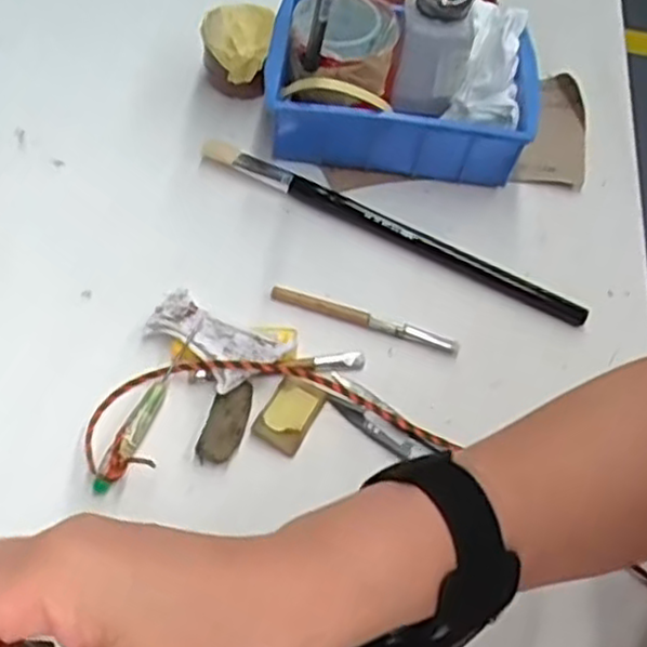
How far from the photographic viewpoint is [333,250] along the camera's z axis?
0.547 m

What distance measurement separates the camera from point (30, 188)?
559 mm

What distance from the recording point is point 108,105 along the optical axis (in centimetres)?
61.5

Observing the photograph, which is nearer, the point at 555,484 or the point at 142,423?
the point at 555,484

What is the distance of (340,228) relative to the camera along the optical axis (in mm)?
557

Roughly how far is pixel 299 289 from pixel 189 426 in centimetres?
11.9

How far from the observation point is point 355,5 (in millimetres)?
589

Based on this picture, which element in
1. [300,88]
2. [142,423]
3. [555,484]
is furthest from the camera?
[300,88]

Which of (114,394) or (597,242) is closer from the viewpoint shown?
(114,394)

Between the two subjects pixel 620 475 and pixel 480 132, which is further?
pixel 480 132

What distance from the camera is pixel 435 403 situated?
504 mm

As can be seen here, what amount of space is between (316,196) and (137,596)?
382mm

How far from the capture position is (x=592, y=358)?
0.528 m

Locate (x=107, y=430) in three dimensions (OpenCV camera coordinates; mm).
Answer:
(-128, 63, 469)

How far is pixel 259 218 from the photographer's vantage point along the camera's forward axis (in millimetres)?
560

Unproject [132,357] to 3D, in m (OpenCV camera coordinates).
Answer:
(-0.122, 0.022, 0.504)

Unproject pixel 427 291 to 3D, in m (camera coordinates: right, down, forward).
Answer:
(0.072, -0.022, 0.536)

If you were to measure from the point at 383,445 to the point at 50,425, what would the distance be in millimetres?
202

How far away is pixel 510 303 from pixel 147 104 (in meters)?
0.326

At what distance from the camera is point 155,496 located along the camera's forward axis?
448mm

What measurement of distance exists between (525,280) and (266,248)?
18.3 cm

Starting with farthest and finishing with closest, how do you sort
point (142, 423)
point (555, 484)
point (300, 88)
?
point (300, 88) > point (142, 423) > point (555, 484)

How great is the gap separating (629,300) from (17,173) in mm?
450
